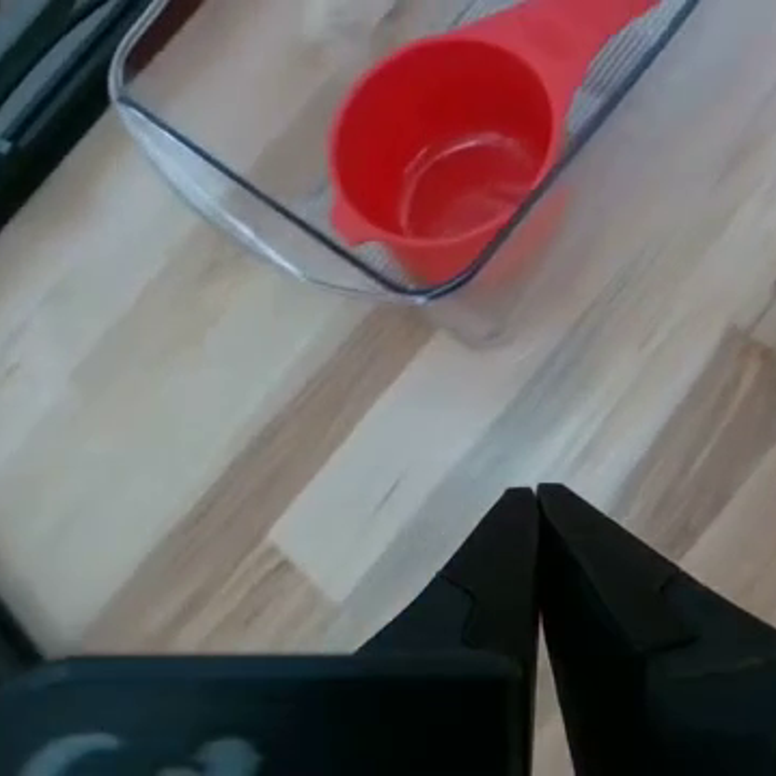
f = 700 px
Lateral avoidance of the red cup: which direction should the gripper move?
Right
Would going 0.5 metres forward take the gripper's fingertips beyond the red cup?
Yes
